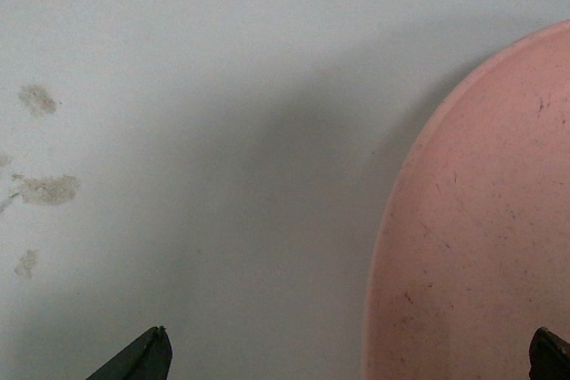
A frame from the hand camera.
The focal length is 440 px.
> What's the distance between the gripper's fingertips and the pink plate at pixel column 522, row 277, in centimeters? Leave out the unit.
6.7
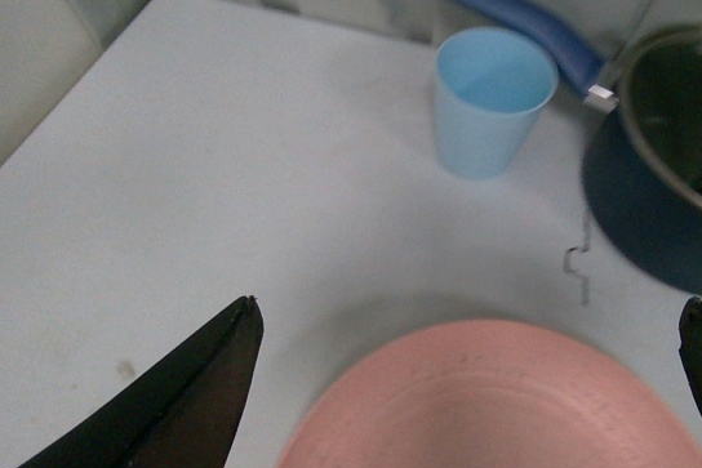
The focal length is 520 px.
> What's the distance between the gripper's fingertips and the pink plate at pixel column 505, row 417, in centimeters? Leave out the unit.
21.3
